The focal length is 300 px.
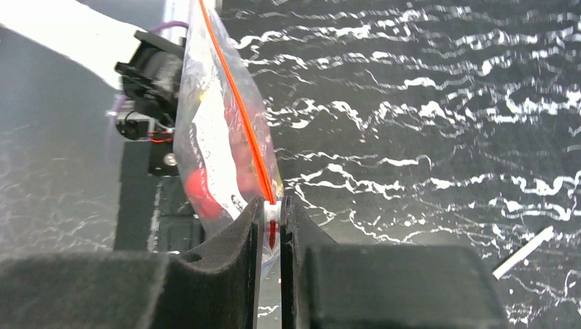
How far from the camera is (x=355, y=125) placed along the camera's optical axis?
472mm

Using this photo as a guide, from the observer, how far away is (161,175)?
17.23 inches

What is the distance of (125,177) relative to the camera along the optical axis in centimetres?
43.5

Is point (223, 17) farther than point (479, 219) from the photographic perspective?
Yes

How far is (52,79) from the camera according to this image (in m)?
0.485

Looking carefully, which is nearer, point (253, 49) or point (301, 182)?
point (301, 182)

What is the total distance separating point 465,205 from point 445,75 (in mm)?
226

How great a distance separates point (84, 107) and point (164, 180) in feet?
0.610

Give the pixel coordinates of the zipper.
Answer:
[240, 110]

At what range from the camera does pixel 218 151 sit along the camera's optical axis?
216mm

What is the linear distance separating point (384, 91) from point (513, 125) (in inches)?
8.53

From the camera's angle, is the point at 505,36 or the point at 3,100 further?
the point at 505,36

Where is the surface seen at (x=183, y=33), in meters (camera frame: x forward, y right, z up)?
(0.516, -0.188, 0.233)

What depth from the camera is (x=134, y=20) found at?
522mm

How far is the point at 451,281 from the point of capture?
1.25 inches

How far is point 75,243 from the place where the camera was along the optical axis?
0.405 meters

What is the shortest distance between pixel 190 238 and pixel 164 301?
1.350ft

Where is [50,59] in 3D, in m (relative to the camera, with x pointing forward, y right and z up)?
(0.496, -0.406, 0.182)
